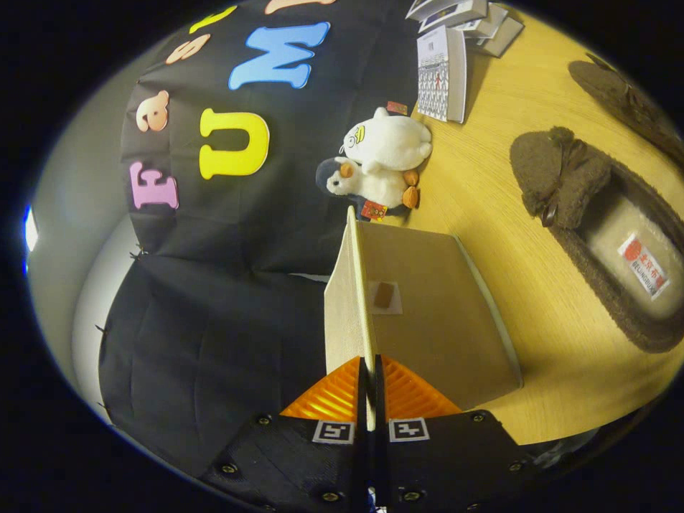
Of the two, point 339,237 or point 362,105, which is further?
point 339,237

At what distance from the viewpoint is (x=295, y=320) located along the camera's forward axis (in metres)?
0.911

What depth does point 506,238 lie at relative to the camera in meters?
0.232

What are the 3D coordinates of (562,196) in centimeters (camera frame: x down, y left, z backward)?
(-5.0, -14.8, -10.3)

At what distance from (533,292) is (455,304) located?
88mm

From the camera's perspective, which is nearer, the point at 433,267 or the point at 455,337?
the point at 455,337

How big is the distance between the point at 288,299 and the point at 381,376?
918 millimetres

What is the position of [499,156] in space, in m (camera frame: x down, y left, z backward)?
(-0.159, -0.204, -0.237)

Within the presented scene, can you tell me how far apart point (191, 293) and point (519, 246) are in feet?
3.669

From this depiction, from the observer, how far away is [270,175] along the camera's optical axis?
80.6cm

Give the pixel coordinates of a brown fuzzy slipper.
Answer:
(604,234)

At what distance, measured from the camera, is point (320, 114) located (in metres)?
0.642

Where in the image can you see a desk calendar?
(442, 74)

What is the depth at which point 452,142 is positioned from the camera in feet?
1.114

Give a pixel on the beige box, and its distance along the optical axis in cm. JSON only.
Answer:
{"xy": [439, 320], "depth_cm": 19.5}

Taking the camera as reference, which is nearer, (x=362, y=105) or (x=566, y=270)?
(x=566, y=270)

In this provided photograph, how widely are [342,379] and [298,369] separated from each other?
2.535ft

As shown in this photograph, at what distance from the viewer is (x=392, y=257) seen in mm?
244

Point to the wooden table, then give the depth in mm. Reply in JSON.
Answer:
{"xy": [500, 127], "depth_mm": 221}

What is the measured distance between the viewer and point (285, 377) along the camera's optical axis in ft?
2.373

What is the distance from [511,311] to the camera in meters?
0.204
